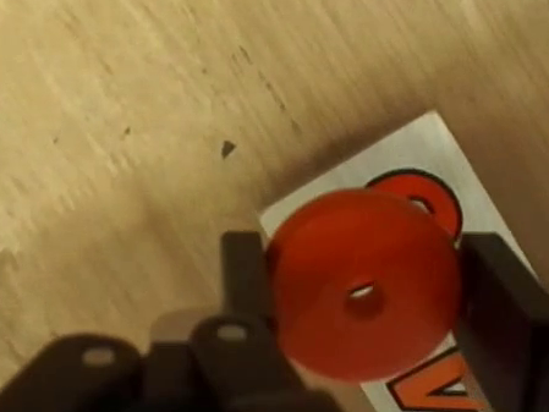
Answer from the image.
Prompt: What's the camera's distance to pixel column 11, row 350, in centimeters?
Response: Maybe 25 cm.

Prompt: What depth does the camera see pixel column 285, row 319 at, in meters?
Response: Approximately 0.17 m.

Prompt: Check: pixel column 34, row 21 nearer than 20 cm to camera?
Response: no

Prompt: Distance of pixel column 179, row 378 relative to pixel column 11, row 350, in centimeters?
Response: Approximately 15 cm.

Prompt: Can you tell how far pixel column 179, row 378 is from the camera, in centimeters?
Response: The depth is 12 cm.

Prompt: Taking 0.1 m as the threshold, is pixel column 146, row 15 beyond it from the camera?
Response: yes

